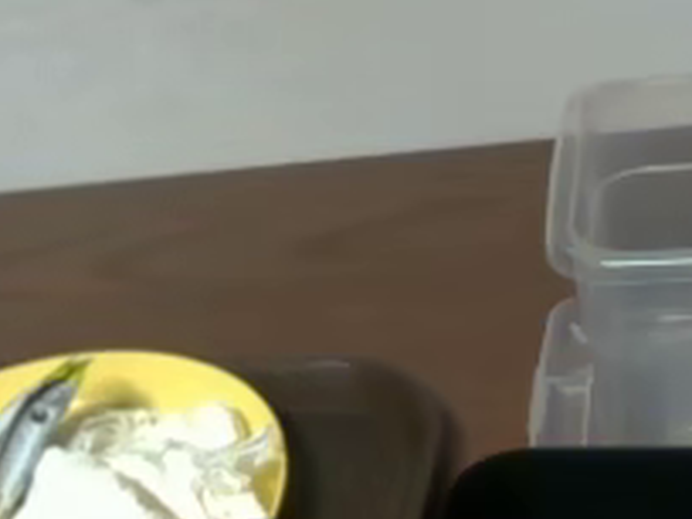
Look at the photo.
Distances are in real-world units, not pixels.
Pixel (683, 439) is how far from pixel (612, 425)? Around 0.022 m
By what amount is pixel (100, 11) deeper than pixel (59, 507)? Around 0.265 m
How far away from the viewer does pixel (242, 418) sit? Around 0.388 m
distance camera pixel (612, 425) Around 0.333 m
Distance of pixel (174, 59) from the lens? Around 0.623 m
What distance is there between pixel (59, 507) and pixel (100, 11)? Around 0.342 m
So how far is pixel (174, 59) from pixel (215, 412)? Around 0.288 m
